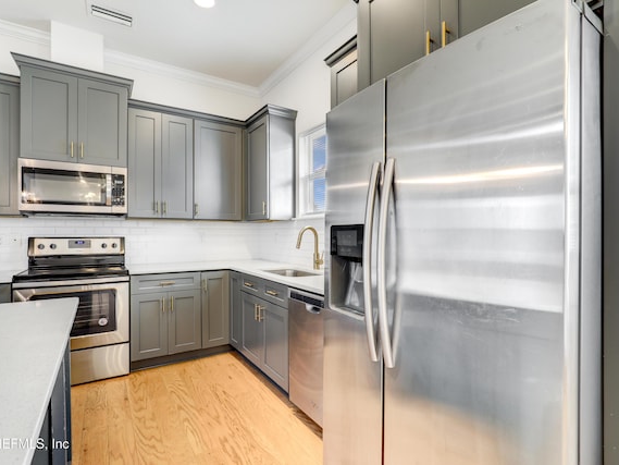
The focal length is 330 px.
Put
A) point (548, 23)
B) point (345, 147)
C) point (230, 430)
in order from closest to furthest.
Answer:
point (548, 23)
point (345, 147)
point (230, 430)

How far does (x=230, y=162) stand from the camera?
363 cm

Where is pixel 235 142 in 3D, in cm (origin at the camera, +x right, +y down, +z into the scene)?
(-83, -100, 367)

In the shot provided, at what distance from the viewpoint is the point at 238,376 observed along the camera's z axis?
280cm

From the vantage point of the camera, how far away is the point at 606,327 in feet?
2.89

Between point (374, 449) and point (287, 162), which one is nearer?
point (374, 449)

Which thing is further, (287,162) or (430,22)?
(287,162)

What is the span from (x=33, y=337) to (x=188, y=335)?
2.15 m

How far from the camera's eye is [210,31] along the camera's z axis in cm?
295

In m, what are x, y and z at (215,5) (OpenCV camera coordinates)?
(-0.75, -1.80, 2.63)

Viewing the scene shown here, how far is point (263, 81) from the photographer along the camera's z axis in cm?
394

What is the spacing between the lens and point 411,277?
1104 mm

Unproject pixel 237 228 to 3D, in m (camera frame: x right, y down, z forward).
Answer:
(-0.88, -0.05, 4.02)

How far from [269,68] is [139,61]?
1.34 m

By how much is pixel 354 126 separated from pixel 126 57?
313cm

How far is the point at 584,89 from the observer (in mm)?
838

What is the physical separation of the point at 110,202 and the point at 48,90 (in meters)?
0.97

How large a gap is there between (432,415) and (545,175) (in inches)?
30.3

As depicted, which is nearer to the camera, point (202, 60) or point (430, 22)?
point (430, 22)

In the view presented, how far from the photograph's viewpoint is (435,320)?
1.04 m

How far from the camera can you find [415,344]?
1105 mm

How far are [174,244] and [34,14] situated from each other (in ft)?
7.55

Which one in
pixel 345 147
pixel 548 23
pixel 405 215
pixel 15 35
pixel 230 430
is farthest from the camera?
pixel 15 35
